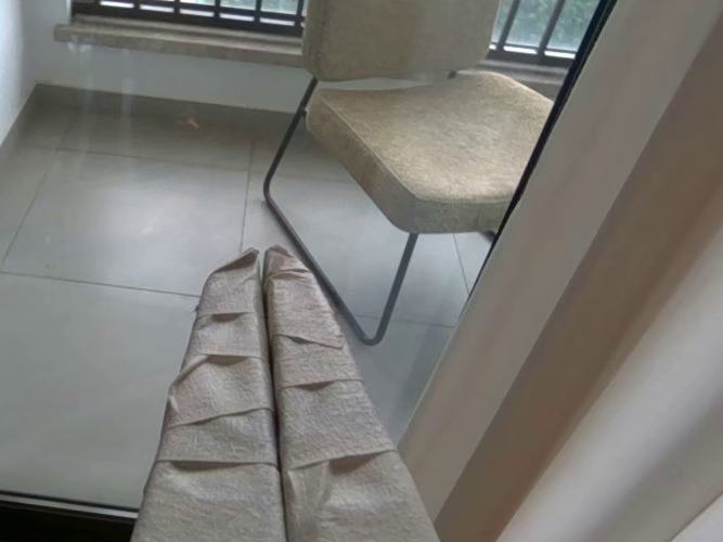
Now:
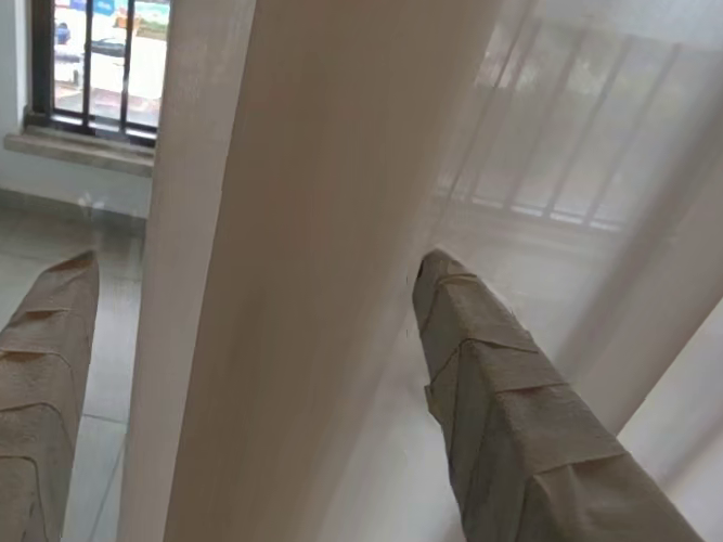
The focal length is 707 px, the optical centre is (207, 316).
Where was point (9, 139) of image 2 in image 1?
[59, 29]
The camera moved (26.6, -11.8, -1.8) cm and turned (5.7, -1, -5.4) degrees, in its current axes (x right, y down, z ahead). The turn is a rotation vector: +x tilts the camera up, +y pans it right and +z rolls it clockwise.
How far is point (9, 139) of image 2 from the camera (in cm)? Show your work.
Same point in image 1: (59, 29)
Lens distortion: small
With the camera's turn undone = (59, 29) rotated by (-5.7, 1, 5.4) degrees = (100, 97)
Parallax in x = 100 - 9 = 91 px
Pixels from centre = 100 - 207 = -107 px
Depth = (focal length * move right - pixels from centre * move ahead) / parallax = (707 * 26.6 - (-107) * (-1.8)) / 91 = (18806.2 - 192.6) / 91 = 18613.6 / 91 = 204.5 cm
